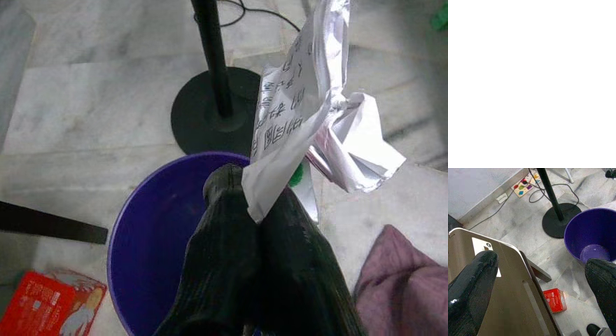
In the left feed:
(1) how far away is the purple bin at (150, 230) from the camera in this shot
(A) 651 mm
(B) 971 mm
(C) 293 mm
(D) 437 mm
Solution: D
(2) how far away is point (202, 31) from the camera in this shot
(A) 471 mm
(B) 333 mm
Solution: A
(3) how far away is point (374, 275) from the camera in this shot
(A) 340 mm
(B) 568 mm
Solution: B
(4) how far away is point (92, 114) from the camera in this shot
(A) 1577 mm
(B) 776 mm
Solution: B
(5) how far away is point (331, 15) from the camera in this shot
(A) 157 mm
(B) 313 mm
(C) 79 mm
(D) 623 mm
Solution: C
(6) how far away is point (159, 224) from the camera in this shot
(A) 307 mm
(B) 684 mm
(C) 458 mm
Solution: C
